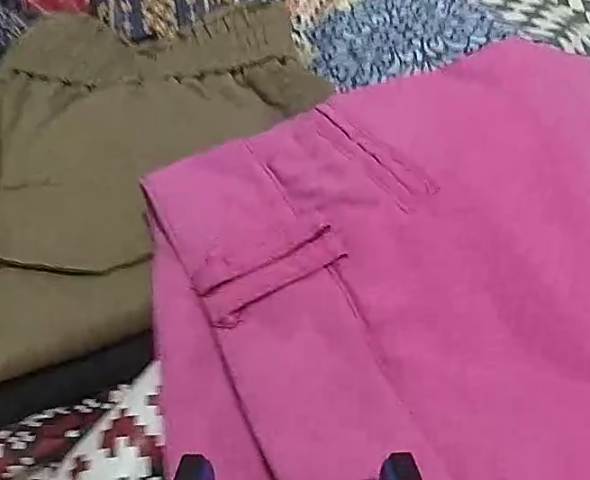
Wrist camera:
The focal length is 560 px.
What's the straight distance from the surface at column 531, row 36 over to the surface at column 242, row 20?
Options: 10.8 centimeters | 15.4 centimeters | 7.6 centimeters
15.4 centimeters
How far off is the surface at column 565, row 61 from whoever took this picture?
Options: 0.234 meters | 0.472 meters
0.234 meters
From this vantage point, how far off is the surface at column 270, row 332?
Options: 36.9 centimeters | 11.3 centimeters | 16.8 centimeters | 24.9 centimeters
16.8 centimeters
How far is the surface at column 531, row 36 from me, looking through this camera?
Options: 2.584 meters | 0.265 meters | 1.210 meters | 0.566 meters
0.265 meters
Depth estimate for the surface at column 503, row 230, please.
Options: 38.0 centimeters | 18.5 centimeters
18.5 centimeters
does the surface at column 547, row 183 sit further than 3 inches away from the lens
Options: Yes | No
Yes
